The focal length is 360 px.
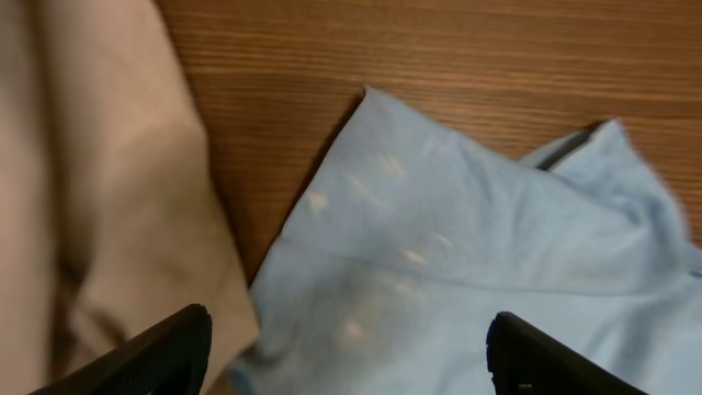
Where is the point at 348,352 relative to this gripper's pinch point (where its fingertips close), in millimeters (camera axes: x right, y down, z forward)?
(-2, 54, 106)

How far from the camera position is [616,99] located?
20.9 centimetres

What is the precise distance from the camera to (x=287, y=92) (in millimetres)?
197

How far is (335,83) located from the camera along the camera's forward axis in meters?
0.198

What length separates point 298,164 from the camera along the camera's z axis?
0.198m

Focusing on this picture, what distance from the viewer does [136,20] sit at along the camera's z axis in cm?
16.2

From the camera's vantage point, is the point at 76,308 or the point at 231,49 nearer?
the point at 76,308

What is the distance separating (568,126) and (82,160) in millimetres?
253

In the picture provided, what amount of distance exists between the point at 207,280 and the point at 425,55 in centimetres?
16.6

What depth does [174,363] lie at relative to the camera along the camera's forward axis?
7.7 centimetres

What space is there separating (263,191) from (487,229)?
129 mm

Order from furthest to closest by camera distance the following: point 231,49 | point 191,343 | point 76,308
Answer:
point 231,49 → point 76,308 → point 191,343

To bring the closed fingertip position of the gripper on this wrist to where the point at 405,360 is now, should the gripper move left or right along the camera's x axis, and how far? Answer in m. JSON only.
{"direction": "right", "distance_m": 0.031}

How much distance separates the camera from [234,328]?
0.175 m

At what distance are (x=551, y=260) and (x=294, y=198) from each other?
154 millimetres

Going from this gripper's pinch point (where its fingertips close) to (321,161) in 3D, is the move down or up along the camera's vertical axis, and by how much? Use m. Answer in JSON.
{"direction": "up", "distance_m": 0.054}

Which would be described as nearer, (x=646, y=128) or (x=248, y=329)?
(x=248, y=329)

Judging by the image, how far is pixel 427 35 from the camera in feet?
0.660

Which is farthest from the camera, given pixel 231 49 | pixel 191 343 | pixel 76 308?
pixel 231 49

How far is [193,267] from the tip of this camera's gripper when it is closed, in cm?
10.3

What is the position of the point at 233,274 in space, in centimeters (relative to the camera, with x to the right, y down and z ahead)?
(-5.8, 3.7, 17.2)

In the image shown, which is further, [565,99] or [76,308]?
[565,99]

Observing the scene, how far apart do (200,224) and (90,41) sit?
0.093 meters

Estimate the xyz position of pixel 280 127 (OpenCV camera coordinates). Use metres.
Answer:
(-0.040, -0.039, 0.197)

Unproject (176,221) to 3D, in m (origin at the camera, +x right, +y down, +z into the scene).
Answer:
(-0.083, 0.011, 0.167)

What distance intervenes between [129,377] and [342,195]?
0.477 feet

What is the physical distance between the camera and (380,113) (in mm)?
200
